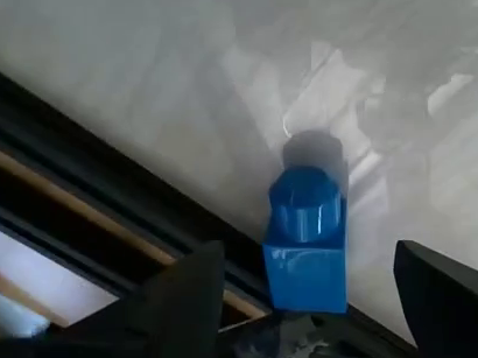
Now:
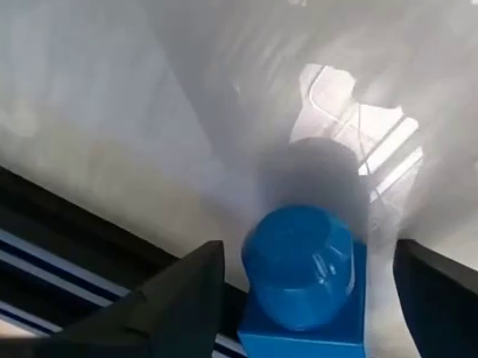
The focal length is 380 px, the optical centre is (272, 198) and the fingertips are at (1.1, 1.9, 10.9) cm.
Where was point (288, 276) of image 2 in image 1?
[300, 201]
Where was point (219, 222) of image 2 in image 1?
[238, 174]
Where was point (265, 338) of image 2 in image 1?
[281, 249]
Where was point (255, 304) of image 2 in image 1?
[276, 225]
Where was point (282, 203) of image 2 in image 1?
[292, 165]
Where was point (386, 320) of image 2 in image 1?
[358, 265]
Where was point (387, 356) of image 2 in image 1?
[357, 298]
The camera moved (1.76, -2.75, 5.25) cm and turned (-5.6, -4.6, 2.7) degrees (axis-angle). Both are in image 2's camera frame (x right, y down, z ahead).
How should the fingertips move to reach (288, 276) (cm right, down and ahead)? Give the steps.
Match in image 1: (300, 201)
Lens distortion: small
With the camera's turn undone = (300, 201) rotated by (5.6, 4.6, -2.7) degrees = (330, 162)
Shift in y = 162 - 276 = -114 px
Pixels from centre = 162 - 198 = -36 px
Depth = (focal length * move down - pixels from centre * move ahead) / shift = (380 * (-2.75) - (-36) * 5.25) / (-114) = (-1045 - (-189)) / (-114) = -856 / (-114) = 7.5 cm
Right of the camera = (x - centre x) * depth / focal length = (288 - 272) * 7.5 / 380 = 0.3 cm
Down from the camera = (y - centre y) * depth / focal length = (276 - 198) * 7.5 / 380 = 1.5 cm
From the fingertips = (right, down, depth) - fingertips = (0.3, 1.5, 7.5) - (1.1, 1.9, 10.9) = (-0.8, -0.4, -3.4) cm
Is that point where the fingertips would close? maybe
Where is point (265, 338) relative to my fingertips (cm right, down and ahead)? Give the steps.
Match in image 1: (281, 249)
Lens distortion: small
With the camera's turn undone = (281, 249) rotated by (5.6, 4.6, -2.7) degrees = (313, 211)
Shift in y = 211 - 338 = -127 px
Pixels from centre = 211 - 198 = 13 px
Depth = (focal length * move down - pixels from centre * move ahead) / shift = (380 * (-2.75) - 13 * 5.25) / (-127) = (-1045 - 68.25) / (-127) = -1113.25 / (-127) = 8.8 cm
Right of the camera = (x - centre x) * depth / focal length = (265 - 272) * 8.8 / 380 = -0.2 cm
Down from the camera = (y - centre y) * depth / focal length = (338 - 198) * 8.8 / 380 = 3.2 cm
From the fingertips = (right, down, depth) - fingertips = (-0.2, 3.2, 8.8) - (1.1, 1.9, 10.9) = (-1.3, 1.3, -2.1) cm
Is that point where the fingertips would close? maybe
